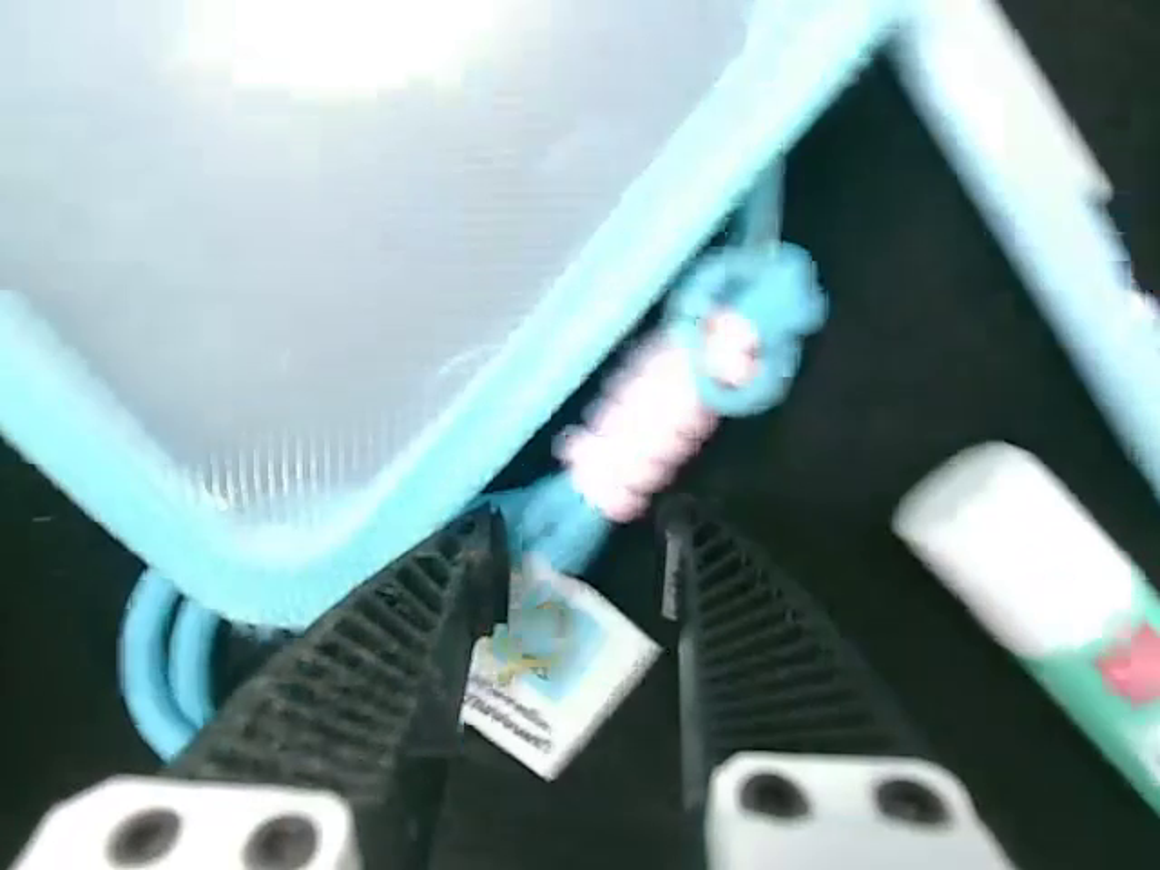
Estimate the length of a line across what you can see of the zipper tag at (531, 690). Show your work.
Actual size ≈ 3.1 cm
Endpoints: (495, 743), (599, 593)
Apparent size = √((599 - 495)² + (743 - 593)²) = 183 px
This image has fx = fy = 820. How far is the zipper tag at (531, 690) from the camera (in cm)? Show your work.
Distance = focal length × actual size / apparent size = 820 × 3.1 / 183 = 13.9 cm
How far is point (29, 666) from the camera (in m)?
0.15
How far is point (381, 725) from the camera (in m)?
0.09
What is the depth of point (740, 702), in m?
0.09
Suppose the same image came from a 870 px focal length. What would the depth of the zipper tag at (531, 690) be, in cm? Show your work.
Distance = focal length × actual size / apparent size = 870 × 3.1 / 183 = 14.7 cm
